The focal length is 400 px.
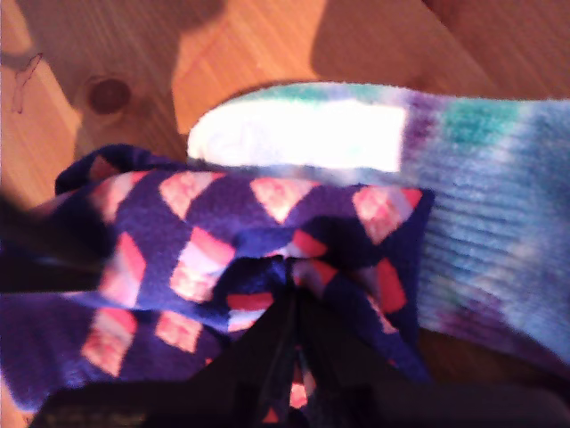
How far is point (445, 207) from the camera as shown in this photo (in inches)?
4.43

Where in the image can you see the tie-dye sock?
(481, 179)

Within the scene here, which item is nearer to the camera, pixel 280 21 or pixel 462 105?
pixel 462 105

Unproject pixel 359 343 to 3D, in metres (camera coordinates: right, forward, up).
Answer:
(0.016, 0.093, -0.030)

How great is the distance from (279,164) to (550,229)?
76 millimetres

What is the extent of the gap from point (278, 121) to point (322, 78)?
0.081 feet

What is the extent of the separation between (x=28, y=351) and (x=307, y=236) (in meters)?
0.11

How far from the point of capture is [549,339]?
10.2 cm

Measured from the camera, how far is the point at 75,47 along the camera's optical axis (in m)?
0.19

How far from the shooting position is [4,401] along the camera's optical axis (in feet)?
0.79

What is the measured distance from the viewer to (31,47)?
206mm

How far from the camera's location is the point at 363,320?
0.10m

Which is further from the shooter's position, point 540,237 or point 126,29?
point 126,29

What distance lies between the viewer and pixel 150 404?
0.05m

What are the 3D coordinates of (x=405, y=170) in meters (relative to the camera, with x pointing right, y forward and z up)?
(0.034, 0.119, 0.013)

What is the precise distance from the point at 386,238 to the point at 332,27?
2.98 inches

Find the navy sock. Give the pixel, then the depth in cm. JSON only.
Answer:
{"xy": [294, 267], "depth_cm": 12.0}

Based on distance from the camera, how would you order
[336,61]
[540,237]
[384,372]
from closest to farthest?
[384,372] < [540,237] < [336,61]

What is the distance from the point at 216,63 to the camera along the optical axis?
0.16 metres
